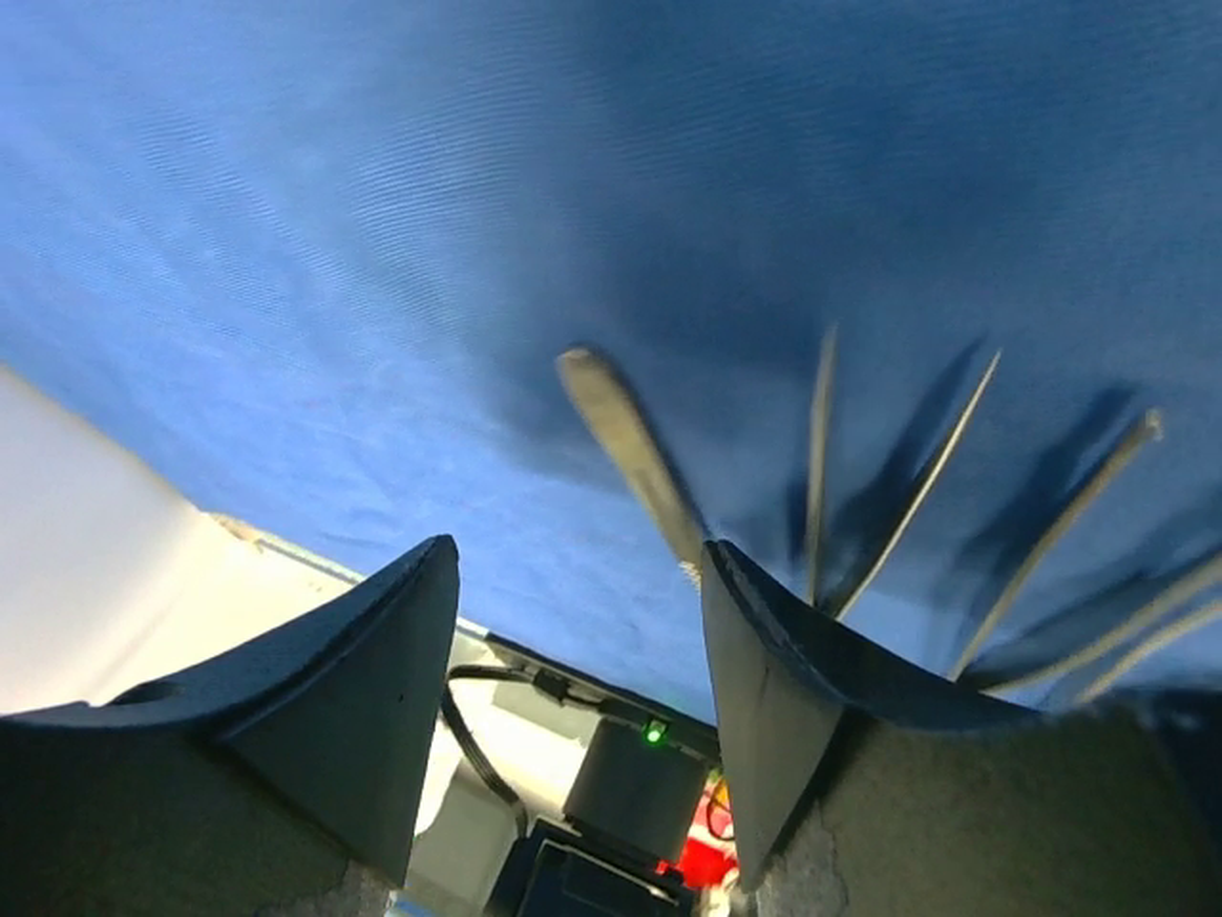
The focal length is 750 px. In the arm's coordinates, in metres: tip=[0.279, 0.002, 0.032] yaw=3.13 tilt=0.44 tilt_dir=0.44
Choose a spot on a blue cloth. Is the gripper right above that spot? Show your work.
Blue cloth: pixel (312, 234)
Going straight down, the gripper lands at: (613, 488)
Offset right in the image ≈ -0.052 m
Offset up in the image ≈ 0.052 m
Image right, in the arm's axes = (cos(yaw), sin(yaw)) = (cos(3.13), sin(3.13)) = (-1.000, 0.012)
Image up, in the arm's axes = (-sin(yaw), cos(yaw)) = (-0.012, -1.000)
Move = offset right × image right + offset up × image up = -0.052 × (-1.000, 0.012) + 0.052 × (-0.012, -1.000) = (0.051, -0.053) m
Goal = tip + move = (0.279, 0.002) + (0.051, -0.053) = (0.330, -0.051) m
Distance to move = √(0.051² + (-0.053)²) = 0.074 m
Lined up (within 0.02 m)? 0.074 ≥ 0.02, so no
